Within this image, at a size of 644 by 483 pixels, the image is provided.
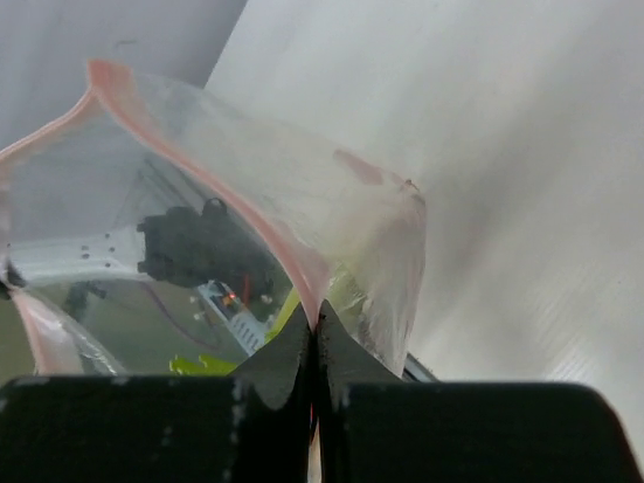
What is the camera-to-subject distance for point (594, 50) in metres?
0.407

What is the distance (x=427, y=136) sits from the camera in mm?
492

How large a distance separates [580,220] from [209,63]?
24.82 inches

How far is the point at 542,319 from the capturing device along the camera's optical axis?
411 mm

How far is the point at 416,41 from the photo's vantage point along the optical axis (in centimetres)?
50.8

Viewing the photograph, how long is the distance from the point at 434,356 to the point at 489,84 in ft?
0.913

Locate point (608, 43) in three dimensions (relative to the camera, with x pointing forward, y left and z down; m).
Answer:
(0.401, -0.249, -0.172)

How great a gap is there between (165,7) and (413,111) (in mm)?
441

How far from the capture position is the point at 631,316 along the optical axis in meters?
0.373

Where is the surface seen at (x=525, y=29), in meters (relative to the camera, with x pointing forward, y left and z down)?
(0.442, -0.195, -0.203)

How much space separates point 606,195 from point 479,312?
0.494 feet

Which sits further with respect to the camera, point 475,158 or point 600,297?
point 475,158

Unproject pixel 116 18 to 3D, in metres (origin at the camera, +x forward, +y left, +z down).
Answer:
(0.661, 0.298, -0.324)

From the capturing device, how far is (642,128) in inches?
15.02

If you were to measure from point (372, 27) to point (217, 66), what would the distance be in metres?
0.275

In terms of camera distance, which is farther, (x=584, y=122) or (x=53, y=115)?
(x=53, y=115)

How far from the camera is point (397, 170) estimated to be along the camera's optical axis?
1.666 feet

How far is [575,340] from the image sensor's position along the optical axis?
395 millimetres

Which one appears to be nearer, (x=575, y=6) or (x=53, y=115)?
(x=575, y=6)

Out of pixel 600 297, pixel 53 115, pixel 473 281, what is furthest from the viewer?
pixel 53 115

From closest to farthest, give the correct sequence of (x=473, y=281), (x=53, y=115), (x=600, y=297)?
(x=600, y=297), (x=473, y=281), (x=53, y=115)

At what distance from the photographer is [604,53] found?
40.2 cm
